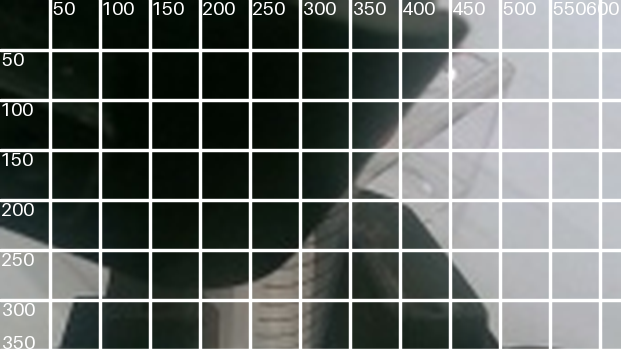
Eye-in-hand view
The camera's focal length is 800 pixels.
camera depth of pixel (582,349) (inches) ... 9.2
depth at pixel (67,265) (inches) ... 9.1
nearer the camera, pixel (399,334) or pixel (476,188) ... pixel (399,334)
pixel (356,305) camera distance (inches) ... 3.8
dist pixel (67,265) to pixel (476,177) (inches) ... 5.5
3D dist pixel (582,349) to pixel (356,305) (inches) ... 6.2
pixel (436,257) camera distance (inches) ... 3.9
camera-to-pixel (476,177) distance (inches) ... 11.0
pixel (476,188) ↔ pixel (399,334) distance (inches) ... 7.7
